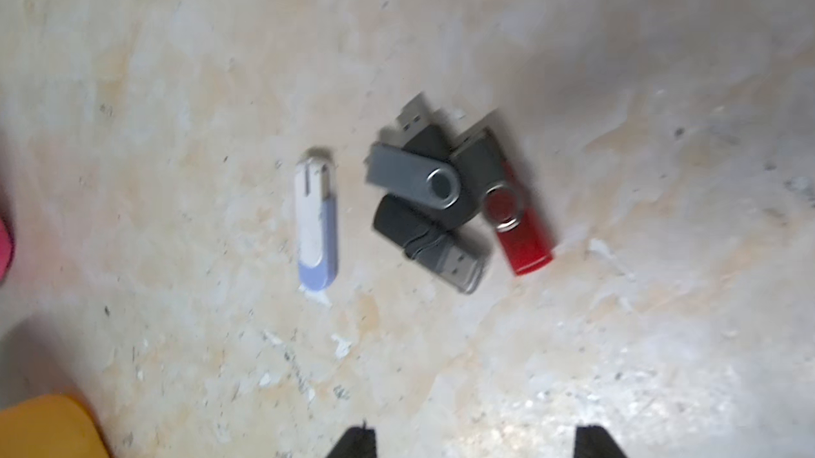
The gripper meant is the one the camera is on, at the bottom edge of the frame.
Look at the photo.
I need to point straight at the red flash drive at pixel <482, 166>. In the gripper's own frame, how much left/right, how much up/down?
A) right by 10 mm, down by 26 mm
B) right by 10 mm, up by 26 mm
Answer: B
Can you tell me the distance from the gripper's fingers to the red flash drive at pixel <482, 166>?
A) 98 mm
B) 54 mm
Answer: A
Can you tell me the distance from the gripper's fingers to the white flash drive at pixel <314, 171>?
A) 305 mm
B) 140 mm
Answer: B
